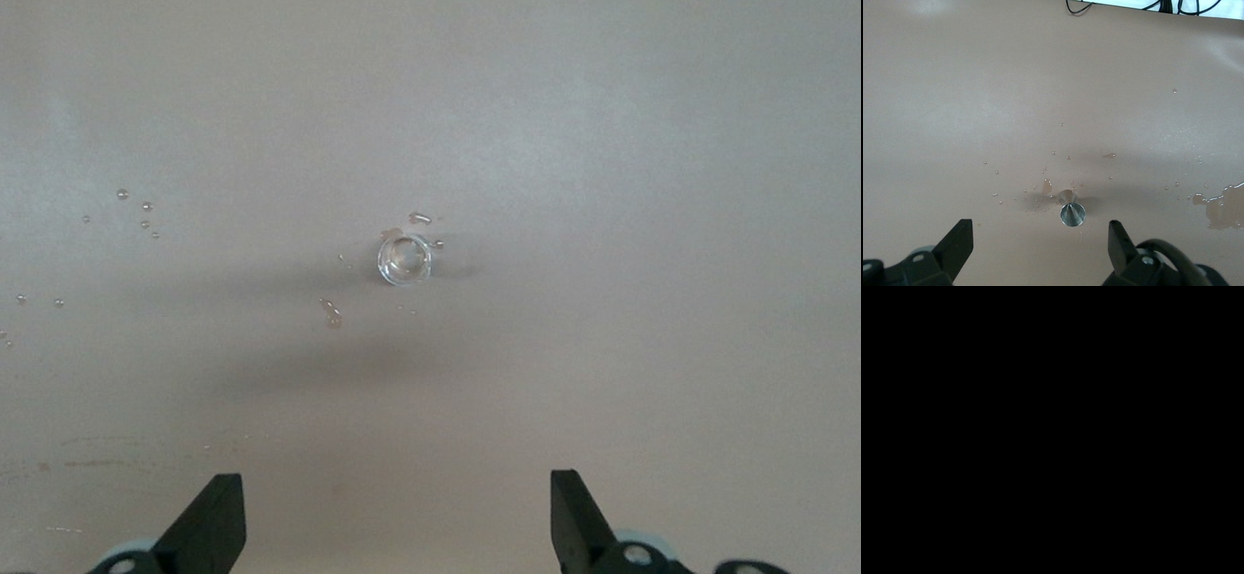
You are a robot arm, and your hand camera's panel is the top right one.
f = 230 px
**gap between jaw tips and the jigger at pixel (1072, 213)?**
29.1 cm

